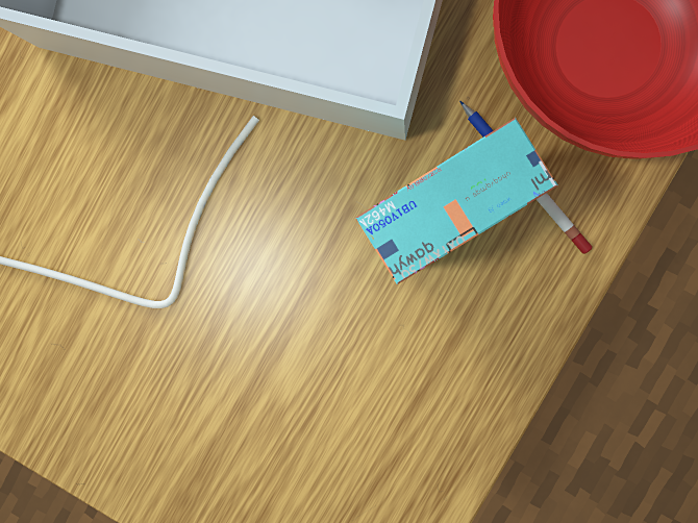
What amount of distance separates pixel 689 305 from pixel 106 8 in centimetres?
113.6

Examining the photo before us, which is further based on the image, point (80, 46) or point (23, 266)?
point (23, 266)

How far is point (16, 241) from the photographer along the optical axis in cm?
49.7

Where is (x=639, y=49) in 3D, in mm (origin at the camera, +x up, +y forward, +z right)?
(156, 440, 213)

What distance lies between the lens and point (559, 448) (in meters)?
1.206

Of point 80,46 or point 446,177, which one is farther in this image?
point 80,46

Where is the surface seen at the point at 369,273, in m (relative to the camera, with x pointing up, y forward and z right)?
(-0.009, 0.468, 0.016)

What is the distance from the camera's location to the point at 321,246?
1.546ft

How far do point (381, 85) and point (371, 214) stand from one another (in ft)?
0.709

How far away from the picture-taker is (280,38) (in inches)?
18.43

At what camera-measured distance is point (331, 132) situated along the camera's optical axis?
46.9 centimetres

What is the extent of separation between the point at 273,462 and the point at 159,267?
6.94 inches

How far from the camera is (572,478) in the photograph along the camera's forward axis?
120.5 cm

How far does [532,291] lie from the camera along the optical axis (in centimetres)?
45.5

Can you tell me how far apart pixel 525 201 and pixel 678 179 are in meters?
1.074

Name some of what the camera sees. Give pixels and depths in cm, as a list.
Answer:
- bowl (642,41): 43.9 cm
- box (456,201): 27.2 cm

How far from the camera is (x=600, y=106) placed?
1.447 ft
